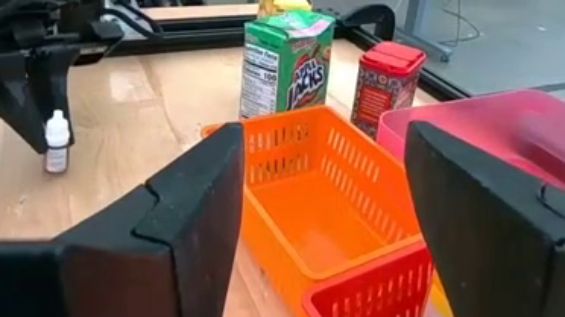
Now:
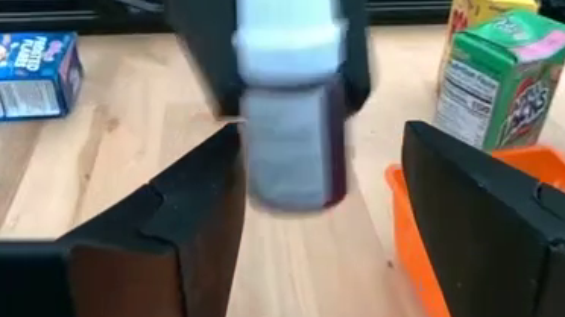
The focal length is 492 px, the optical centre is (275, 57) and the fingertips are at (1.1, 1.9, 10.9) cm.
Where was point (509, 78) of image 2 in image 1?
[286, 51]
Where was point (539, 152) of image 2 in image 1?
[317, 109]
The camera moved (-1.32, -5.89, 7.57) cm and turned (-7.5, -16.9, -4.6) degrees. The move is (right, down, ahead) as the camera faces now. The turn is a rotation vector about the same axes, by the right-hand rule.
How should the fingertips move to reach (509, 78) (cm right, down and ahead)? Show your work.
Match in image 1: (286, 51)
Lens distortion: small
Without the rotation = (286, 51) rotated by (7.5, 16.9, 4.6) degrees = (441, -9)
Disparity in y = -9 - 78 = -87 px
Pixels from centre = -9 - 57 = -66 px
Depth = (focal length * move down - pixels from centre * move ahead) / disparity = (492 * (-5.89) - (-66) * 7.57) / (-87) = (-2897.88 - (-499.62)) / (-87) = -2398.26 / (-87) = 27.6 cm
Right of the camera = (x - centre x) * depth / focal length = (509 - 275) * 27.6 / 492 = 13.1 cm
Down from the camera = (y - centre y) * depth / focal length = (78 - 57) * 27.6 / 492 = 1.2 cm
From the fingertips = (right, down, depth) - fingertips = (13.1, 1.2, 27.6) - (1.1, 1.9, 10.9) = (12.0, -0.7, 16.7) cm
Between the fingers? no
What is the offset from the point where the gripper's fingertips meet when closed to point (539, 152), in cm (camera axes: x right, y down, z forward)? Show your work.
Match in image 1: (317, 109)
Lens distortion: small
Without the rotation = (317, 109) rotated by (7.5, 16.9, 4.6) degrees = (469, 55)
Disparity in y = 55 - 152 = -97 px
Pixels from centre = 55 - 57 = -2 px
Depth = (focal length * move down - pixels from centre * move ahead) / disparity = (492 * (-5.89) - (-2) * 7.57) / (-97) = (-2897.88 - (-15.14)) / (-97) = -2882.74 / (-97) = 29.7 cm
Right of the camera ≈ 16.1 cm
Down from the camera ≈ 5.8 cm
From the fingertips = (right, down, depth) - fingertips = (16.1, 5.8, 29.7) - (1.1, 1.9, 10.9) = (15.0, 3.9, 18.8) cm
Between the fingers? no
